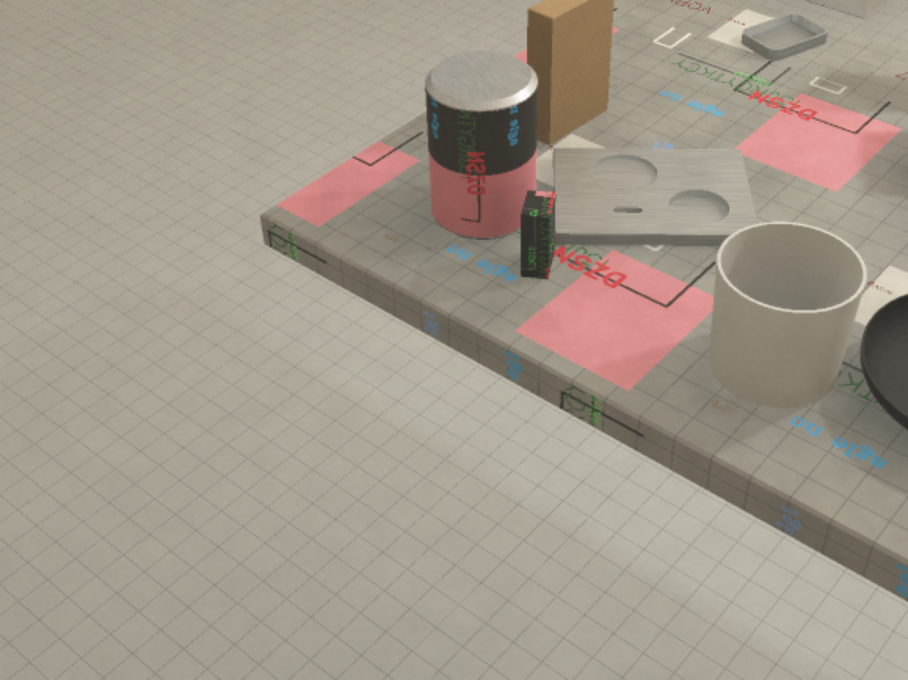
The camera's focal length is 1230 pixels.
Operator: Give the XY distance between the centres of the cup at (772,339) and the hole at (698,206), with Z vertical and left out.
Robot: About 152 mm
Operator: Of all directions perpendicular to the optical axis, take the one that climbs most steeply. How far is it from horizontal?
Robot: About 48°
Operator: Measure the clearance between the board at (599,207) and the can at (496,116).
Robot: About 13 mm
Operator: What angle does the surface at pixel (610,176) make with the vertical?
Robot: About 89°
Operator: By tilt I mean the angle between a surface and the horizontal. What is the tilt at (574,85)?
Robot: About 90°
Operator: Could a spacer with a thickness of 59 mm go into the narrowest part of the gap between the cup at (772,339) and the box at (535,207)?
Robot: Yes
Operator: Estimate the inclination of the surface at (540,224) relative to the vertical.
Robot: About 0°
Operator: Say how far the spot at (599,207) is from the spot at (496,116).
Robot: About 118 mm
